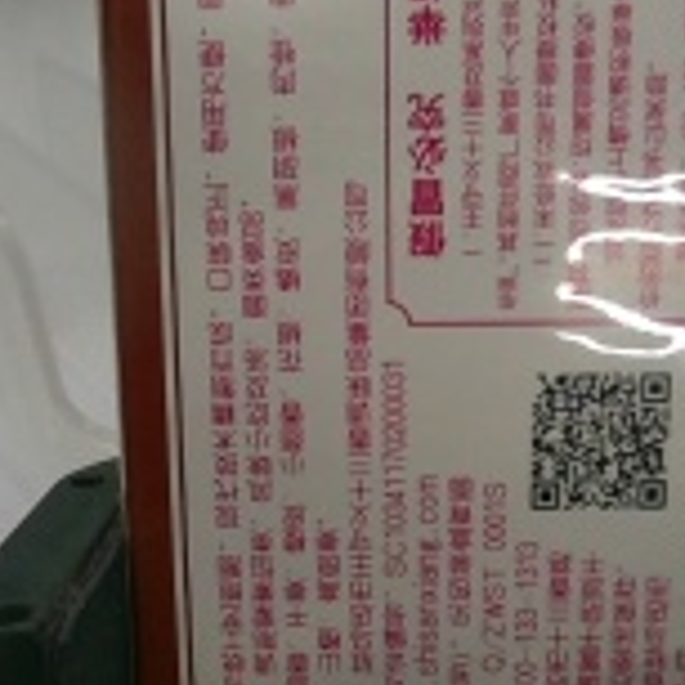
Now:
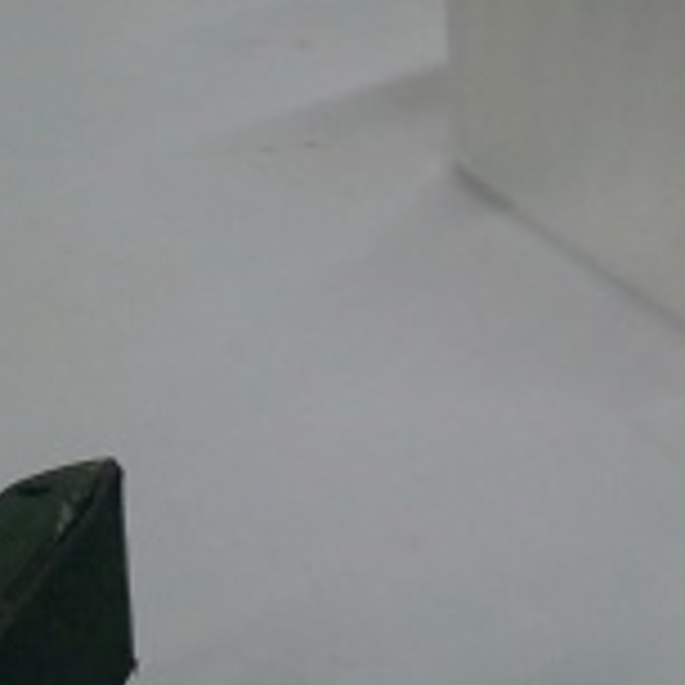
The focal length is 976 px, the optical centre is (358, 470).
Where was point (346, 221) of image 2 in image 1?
out of view
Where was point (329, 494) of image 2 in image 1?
out of view
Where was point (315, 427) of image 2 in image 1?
out of view
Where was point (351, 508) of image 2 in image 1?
out of view
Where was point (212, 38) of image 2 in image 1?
out of view
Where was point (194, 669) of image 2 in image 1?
out of view
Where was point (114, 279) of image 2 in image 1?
out of view
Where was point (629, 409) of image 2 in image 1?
out of view
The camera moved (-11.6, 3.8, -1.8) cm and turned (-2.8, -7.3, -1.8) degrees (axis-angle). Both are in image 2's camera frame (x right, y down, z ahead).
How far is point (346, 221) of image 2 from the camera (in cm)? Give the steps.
In image 1: out of view, so can't triangulate
Depth ≈ 27.6 cm
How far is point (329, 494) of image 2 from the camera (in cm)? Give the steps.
In image 1: out of view, so can't triangulate
Depth ≈ 21.0 cm
